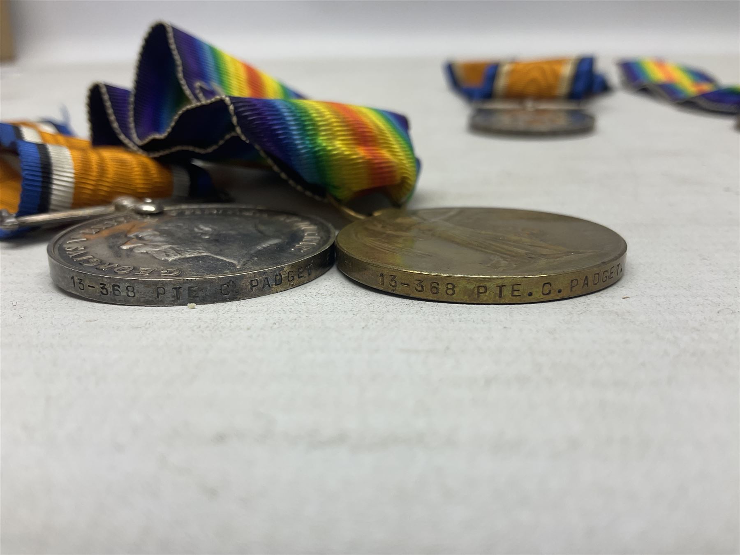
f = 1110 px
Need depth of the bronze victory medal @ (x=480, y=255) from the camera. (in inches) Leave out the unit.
5
